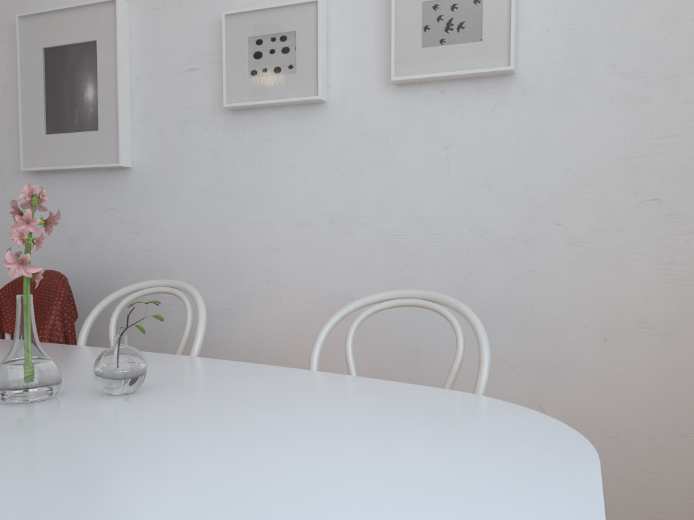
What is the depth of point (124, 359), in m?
0.969
